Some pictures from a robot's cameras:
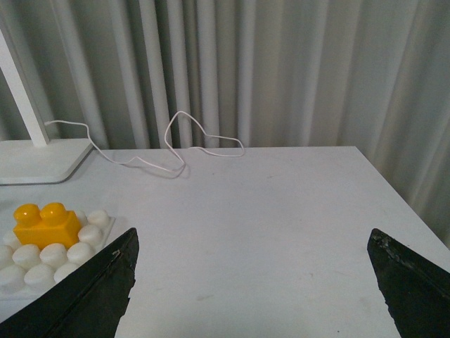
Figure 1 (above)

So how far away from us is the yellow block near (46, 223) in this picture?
Its depth is about 32.3 cm.
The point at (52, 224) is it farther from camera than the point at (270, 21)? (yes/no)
No
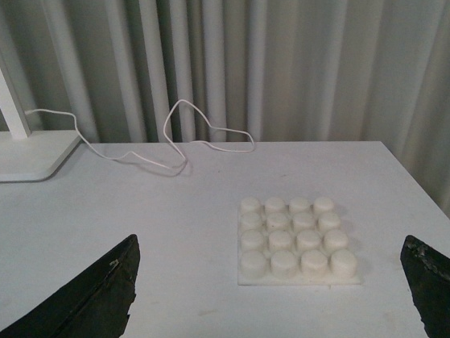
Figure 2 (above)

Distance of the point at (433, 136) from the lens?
The camera is 63.0 cm from the point at (433, 136).
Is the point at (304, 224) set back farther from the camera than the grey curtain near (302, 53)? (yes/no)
No
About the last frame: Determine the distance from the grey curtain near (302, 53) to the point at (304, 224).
Best guess: 33.8 cm.
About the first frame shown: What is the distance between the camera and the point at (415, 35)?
51.4 cm from the camera.
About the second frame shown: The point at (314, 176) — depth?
Estimated at 50.8 cm.
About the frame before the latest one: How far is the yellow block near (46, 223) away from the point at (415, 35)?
Estimated: 67.0 cm.
